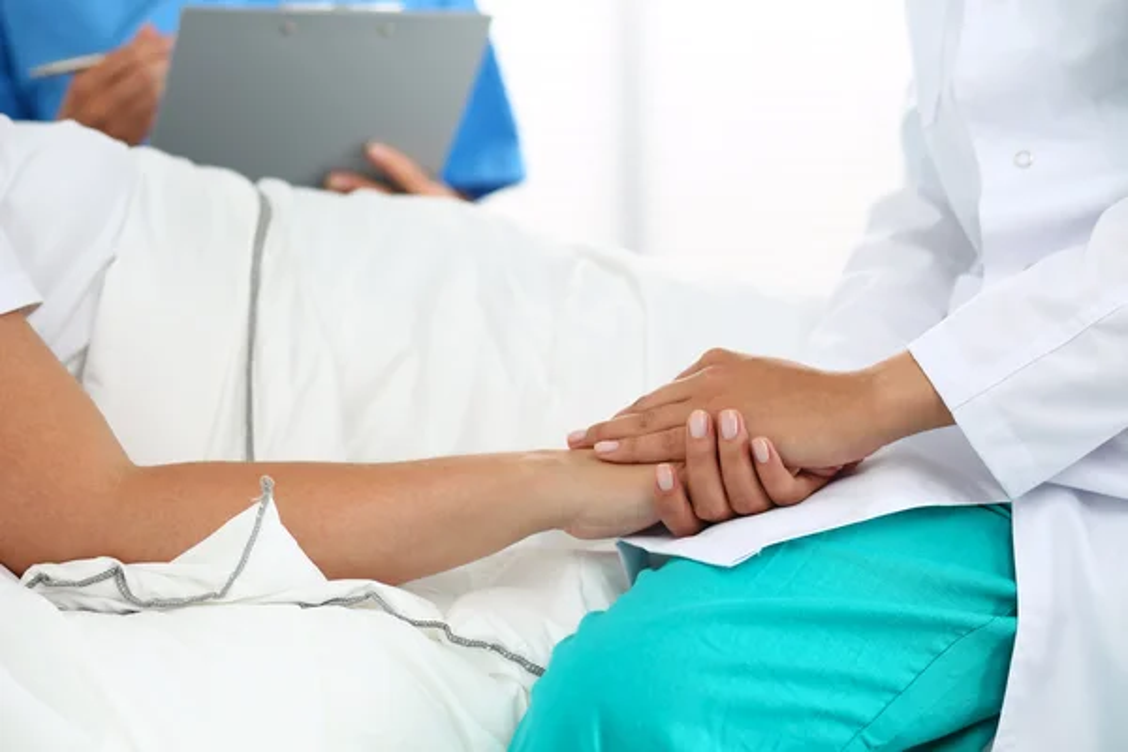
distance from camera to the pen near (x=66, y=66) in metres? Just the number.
1.67
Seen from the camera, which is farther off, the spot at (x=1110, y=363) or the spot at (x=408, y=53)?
spot at (x=408, y=53)
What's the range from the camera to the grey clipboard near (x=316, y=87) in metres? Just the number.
1.61
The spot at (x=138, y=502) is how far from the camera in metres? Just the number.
1.19
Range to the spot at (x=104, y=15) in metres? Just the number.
1.87
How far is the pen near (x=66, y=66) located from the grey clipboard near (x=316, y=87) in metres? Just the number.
0.20
